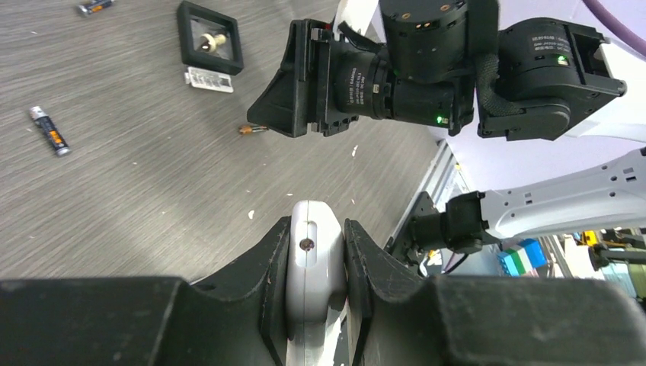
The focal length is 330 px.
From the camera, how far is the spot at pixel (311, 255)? 108 millimeters
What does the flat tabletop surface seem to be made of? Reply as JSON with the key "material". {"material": "wood"}
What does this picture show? A robot's wrist camera looks down past its dark gripper at a grey-brown table with a few small items on it, while another black and white robot arm reaches in from the right.
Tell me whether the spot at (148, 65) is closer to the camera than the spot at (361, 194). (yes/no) Yes
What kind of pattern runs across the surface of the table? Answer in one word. Woodgrain
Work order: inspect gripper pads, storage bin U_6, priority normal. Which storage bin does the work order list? The work order lists storage bin U_6.
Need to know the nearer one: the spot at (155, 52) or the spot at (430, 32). The spot at (430, 32)
